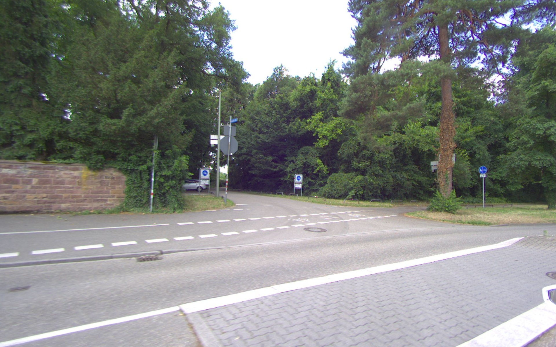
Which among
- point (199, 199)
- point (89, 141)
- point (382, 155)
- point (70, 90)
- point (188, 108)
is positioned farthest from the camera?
point (188, 108)

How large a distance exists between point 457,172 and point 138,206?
29877 millimetres

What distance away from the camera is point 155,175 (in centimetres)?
1125

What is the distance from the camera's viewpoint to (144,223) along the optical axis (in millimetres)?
8637

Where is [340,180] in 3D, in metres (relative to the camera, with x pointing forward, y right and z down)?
(25.16, 5.34, 0.45)

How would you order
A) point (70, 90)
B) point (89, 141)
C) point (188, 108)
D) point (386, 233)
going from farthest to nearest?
1. point (188, 108)
2. point (89, 141)
3. point (70, 90)
4. point (386, 233)

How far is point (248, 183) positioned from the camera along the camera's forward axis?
5035 cm

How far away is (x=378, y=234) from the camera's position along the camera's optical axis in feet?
28.4

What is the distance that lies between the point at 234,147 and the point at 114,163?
209 inches

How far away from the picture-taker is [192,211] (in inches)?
449

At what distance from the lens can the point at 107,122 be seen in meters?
9.58

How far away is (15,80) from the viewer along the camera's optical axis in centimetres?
989

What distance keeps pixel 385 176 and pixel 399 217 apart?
11.7 m

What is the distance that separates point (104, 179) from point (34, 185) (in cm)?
199

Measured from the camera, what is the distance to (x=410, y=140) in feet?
91.9

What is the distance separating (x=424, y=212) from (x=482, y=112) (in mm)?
24097

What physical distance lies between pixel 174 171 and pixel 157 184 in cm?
88

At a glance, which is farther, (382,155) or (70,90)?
(382,155)

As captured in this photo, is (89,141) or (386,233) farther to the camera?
(89,141)

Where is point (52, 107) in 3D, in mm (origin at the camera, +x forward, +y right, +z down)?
(10853, -8662, -2501)

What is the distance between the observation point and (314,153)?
28337 mm

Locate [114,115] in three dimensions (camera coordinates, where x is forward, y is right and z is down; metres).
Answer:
(10.93, -6.34, -2.21)

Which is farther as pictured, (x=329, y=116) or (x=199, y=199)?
(x=329, y=116)
